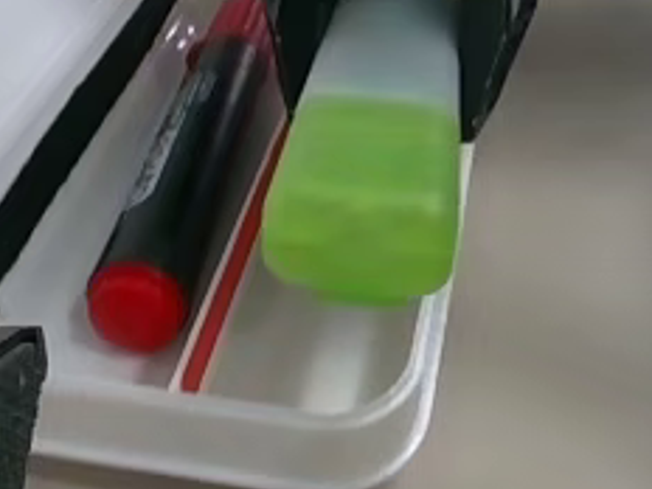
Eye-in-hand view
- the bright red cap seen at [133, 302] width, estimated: 1.8 cm
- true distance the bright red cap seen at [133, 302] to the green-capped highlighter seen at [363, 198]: 6.1 cm
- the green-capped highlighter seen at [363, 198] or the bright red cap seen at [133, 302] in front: the green-capped highlighter
